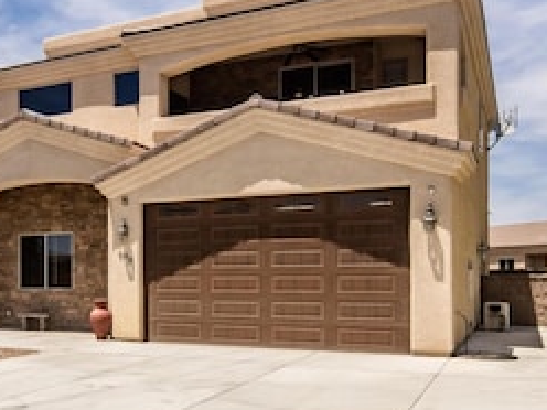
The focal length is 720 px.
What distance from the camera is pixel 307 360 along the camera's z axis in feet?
46.4

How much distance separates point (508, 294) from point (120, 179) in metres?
13.2

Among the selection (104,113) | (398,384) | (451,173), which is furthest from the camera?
(104,113)

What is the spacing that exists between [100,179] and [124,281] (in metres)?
2.55

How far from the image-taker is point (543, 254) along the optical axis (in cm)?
4706

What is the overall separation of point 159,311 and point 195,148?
156 inches

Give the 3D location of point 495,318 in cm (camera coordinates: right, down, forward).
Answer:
(608, 318, 2210)

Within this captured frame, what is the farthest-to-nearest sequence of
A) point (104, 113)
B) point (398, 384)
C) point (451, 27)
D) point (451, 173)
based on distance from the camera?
point (104, 113)
point (451, 27)
point (451, 173)
point (398, 384)

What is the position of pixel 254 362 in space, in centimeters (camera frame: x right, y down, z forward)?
(-41, 294, 1379)

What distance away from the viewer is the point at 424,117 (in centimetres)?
1803

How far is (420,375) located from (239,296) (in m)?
4.97

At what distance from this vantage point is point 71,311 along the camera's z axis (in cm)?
1982

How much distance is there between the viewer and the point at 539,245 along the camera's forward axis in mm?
45561

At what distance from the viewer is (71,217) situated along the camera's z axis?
19.9 meters

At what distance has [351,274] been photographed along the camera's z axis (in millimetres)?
15688

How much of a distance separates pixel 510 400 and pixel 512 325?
45.7ft

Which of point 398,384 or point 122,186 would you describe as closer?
point 398,384

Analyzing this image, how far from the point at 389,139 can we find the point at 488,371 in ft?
15.4

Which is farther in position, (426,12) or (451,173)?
(426,12)

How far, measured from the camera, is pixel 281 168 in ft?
52.3

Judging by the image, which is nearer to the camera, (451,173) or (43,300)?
(451,173)

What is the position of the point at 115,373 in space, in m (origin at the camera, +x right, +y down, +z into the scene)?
(-2.73, 2.90, 12.26)

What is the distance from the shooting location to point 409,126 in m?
18.0
